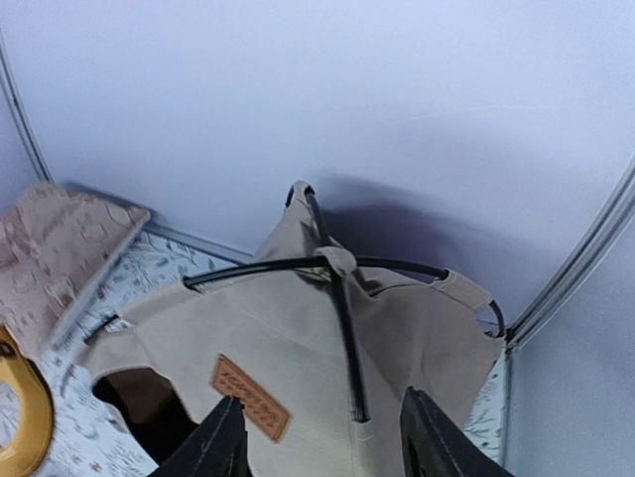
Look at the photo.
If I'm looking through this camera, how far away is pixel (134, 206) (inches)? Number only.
26.3
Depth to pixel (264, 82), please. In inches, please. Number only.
15.5
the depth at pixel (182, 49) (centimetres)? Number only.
38.9
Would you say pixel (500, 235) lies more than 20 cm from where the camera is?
Yes
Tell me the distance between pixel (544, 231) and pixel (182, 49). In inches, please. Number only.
22.0
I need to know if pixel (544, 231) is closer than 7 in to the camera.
No
